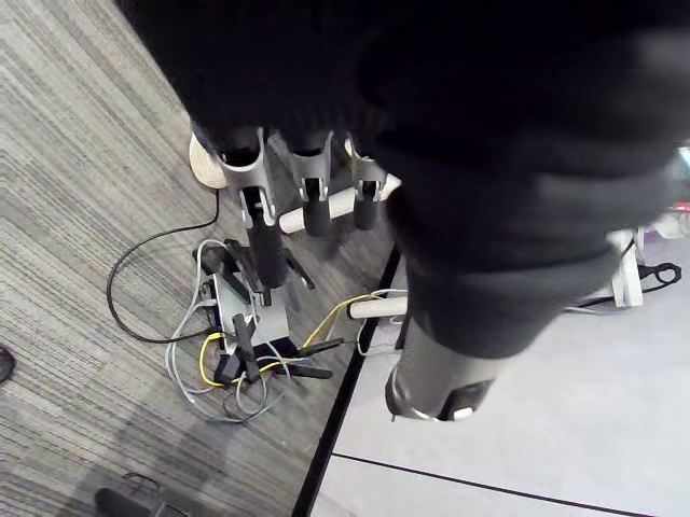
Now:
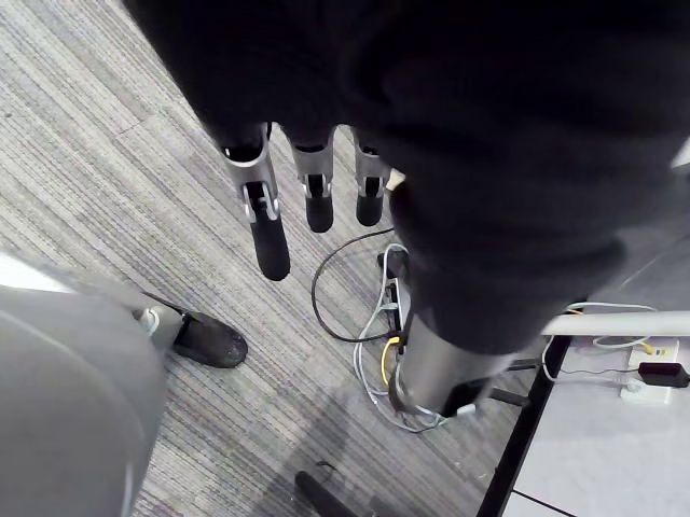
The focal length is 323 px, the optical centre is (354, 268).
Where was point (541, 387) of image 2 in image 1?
[356, 361]
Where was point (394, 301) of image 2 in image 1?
[213, 297]
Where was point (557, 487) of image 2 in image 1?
[364, 440]
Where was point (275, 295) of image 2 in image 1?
[54, 298]
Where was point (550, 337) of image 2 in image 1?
[364, 320]
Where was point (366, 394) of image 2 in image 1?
[181, 395]
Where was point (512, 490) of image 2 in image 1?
[332, 454]
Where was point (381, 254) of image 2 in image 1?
[195, 250]
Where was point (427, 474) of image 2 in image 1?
[253, 459]
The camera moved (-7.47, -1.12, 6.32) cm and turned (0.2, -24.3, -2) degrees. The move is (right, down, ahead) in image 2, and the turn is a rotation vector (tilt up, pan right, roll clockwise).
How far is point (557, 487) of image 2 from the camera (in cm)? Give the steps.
Same point in image 1: (364, 440)
Lens distortion: small
Without the rotation = (364, 440) rotated by (-0.2, 24.3, 2) degrees = (505, 463)
Shift in x = 505 - 557 = -52 px
Pixels from centre = 505 - 354 = 151 px
Depth = (focal length * move right - pixels from centre * move ahead) / shift = (323 * (-7.47) - 151 * 6.32) / (-52) = (-2412.81 - 954.32) / (-52) = -3367.13 / (-52) = 64.8 cm
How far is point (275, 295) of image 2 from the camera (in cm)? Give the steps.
Same point in image 1: (54, 298)
Lens distortion: small
Without the rotation = (54, 298) rotated by (-0.2, 24.3, 2) degrees = (245, 286)
Shift in x = 245 - 275 = -30 px
Pixels from centre = 245 - 354 = -109 px
Depth = (focal length * move right - pixels from centre * move ahead) / shift = (323 * (-7.47) - (-109) * 6.32) / (-30) = (-2412.81 - (-688.88)) / (-30) = -1723.93 / (-30) = 57.5 cm
